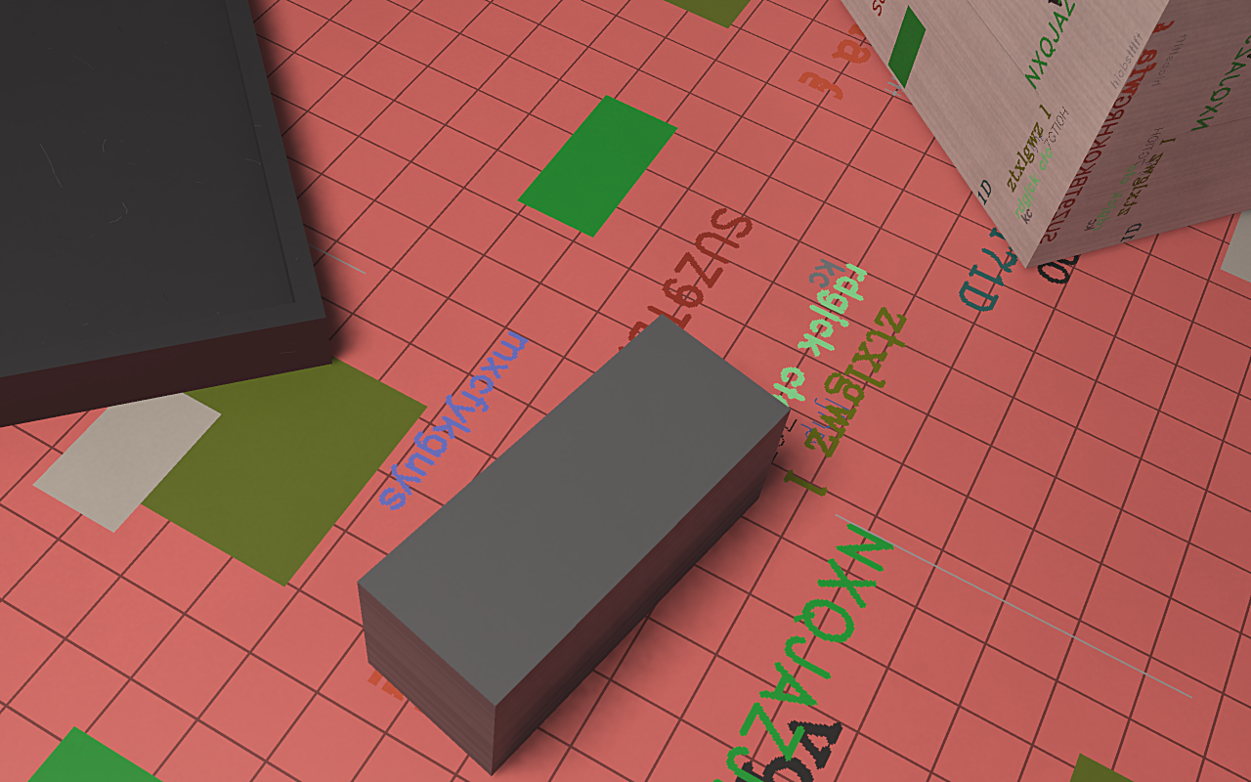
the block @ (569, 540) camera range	0.183 m
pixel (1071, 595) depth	0.216 m
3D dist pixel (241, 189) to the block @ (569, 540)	0.103 m
